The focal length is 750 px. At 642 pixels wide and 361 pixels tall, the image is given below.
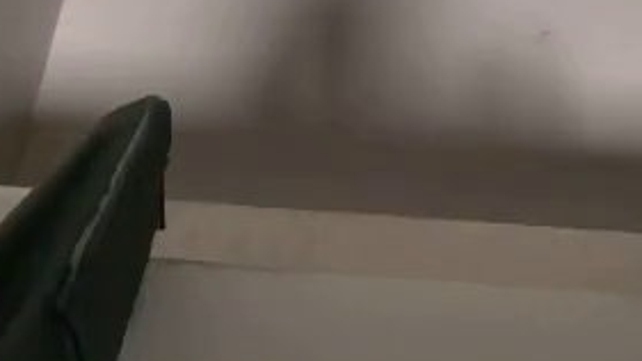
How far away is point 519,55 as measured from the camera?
26.1cm

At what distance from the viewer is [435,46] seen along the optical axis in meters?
0.27

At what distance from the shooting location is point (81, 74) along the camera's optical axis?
0.28 m

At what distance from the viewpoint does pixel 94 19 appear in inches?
11.20

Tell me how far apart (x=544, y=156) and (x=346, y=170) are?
6.9 cm

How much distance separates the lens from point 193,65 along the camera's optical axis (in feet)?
0.91

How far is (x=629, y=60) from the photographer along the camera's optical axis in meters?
0.26

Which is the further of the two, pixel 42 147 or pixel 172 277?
pixel 42 147

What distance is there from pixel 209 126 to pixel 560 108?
125mm

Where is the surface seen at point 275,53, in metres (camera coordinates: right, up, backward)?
(-0.016, 0.047, -0.274)

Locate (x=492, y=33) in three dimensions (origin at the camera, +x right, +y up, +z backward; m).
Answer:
(0.063, 0.054, -0.265)

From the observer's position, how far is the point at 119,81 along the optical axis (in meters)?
0.28

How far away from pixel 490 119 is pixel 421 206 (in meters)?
0.04

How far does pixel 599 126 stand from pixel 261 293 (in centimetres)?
16.7

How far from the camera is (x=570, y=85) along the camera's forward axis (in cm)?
25.7

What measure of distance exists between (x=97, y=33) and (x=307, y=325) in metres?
0.19

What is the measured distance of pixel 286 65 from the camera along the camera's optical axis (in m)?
0.27

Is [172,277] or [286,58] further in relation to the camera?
[286,58]

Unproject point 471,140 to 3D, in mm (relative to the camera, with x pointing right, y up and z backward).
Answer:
(53, 14, -257)

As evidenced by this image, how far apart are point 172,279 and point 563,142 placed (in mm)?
165
